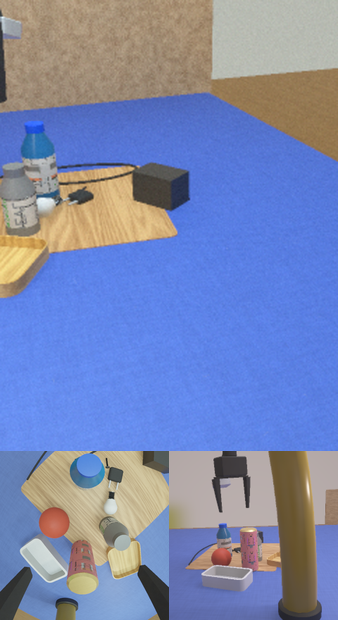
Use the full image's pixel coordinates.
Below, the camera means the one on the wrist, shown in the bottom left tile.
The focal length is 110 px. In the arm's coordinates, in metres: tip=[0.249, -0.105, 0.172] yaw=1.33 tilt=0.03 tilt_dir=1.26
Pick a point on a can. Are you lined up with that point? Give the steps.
Can: pixel (82, 569)
Going straight down, the gripper lands at: (82, 521)
Offset right in the image ≈ -0.002 m
Offset up in the image ≈ -0.046 m
Image right, in the arm's axes = (cos(yaw), sin(yaw)) = (cos(1.33), sin(1.33)) = (0.238, 0.971)
Image up, in the arm's axes = (-sin(yaw), cos(yaw)) = (-0.971, 0.238)
Move = offset right * image right + offset up * image up = -0.002 * (0.238, 0.971) + (-0.046) * (-0.971, 0.238) = (0.044, -0.013) m
Target = tip + move = (0.249, -0.105) + (0.044, -0.013) = (0.293, -0.118) m
Length of the move = sqrt(0.044^2 + (-0.013)^2) = 0.046 m
Lined up (within 0.02 m)? 0.046 >= 0.02, so no
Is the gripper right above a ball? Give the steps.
Ball: pixel (54, 522)
Going straight down, the gripper lands at: (82, 521)
Offset right in the image ≈ -0.052 m
Offset up in the image ≈ 0.015 m
Image right, in the arm's axes = (cos(yaw), sin(yaw)) = (cos(1.33), sin(1.33)) = (0.238, 0.971)
Image up, in the arm's axes = (-sin(yaw), cos(yaw)) = (-0.971, 0.238)
Move = offset right * image right + offset up * image up = -0.052 * (0.238, 0.971) + 0.015 * (-0.971, 0.238) = (-0.027, -0.047) m
Target = tip + move = (0.249, -0.105) + (-0.027, -0.047) = (0.222, -0.152) m
Length of the move = sqrt((-0.027)^2 + (-0.047)^2) = 0.054 m
Lined up (within 0.02 m)? 0.054 >= 0.02, so no
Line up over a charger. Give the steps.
Charger: pixel (115, 476)
Going straight down, the gripper lands at: (82, 521)
Offset right in the image ≈ 0.075 m
Offset up in the image ≈ 0.108 m
Image right, in the arm's axes = (cos(yaw), sin(yaw)) = (cos(1.33), sin(1.33)) = (0.238, 0.971)
Image up, in the arm's axes = (-sin(yaw), cos(yaw)) = (-0.971, 0.238)
Move = offset right * image right + offset up * image up = 0.075 * (0.238, 0.971) + 0.108 * (-0.971, 0.238) = (-0.087, 0.099) m
Target = tip + move = (0.249, -0.105) + (-0.087, 0.099) = (0.162, -0.006) m
Length of the move = sqrt((-0.087)^2 + 0.099^2) = 0.132 m
Lined up before the move (within 0.02 m)? 0.132 >= 0.02, so no
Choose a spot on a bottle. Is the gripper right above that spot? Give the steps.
Bottle: pixel (114, 533)
Going straight down, the gripper lands at: (82, 521)
Offset right in the image ≈ 0.056 m
Offset up in the image ≈ -0.001 m
Image right, in the arm's axes = (cos(yaw), sin(yaw)) = (cos(1.33), sin(1.33)) = (0.238, 0.971)
Image up, in the arm's axes = (-sin(yaw), cos(yaw)) = (-0.971, 0.238)
Move = offset right * image right + offset up * image up = 0.056 * (0.238, 0.971) + (-0.001) * (-0.971, 0.238) = (0.014, 0.054) m
Target = tip + move = (0.249, -0.105) + (0.014, 0.054) = (0.263, -0.051) m
Length of the move = sqrt(0.014^2 + 0.054^2) = 0.056 m
Lined up (within 0.02 m)? 0.056 >= 0.02, so no
